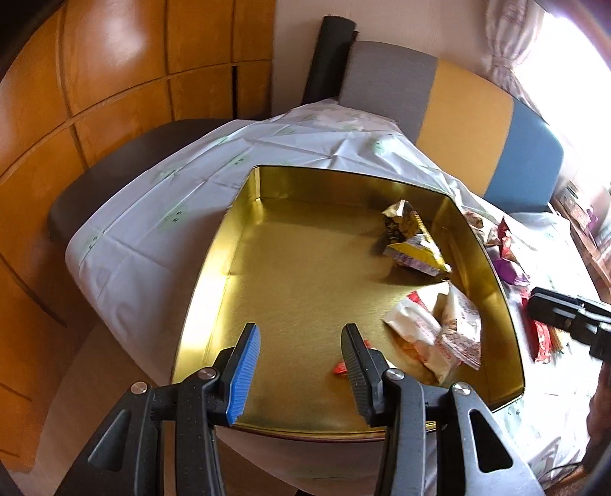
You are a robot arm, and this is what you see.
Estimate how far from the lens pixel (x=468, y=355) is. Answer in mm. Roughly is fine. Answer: I'd estimate 149 mm.
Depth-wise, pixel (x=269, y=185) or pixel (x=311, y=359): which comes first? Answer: I'd say pixel (x=311, y=359).
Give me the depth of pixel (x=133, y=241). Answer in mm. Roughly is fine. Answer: 249 mm or so.
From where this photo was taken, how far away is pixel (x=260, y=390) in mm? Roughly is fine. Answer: The depth is 161 mm.
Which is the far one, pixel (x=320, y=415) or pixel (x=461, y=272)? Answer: Looks like pixel (x=461, y=272).
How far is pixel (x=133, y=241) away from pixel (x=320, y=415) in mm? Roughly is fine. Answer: Roughly 290 mm.
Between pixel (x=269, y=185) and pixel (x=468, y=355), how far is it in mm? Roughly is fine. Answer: Straight line: 291 mm.
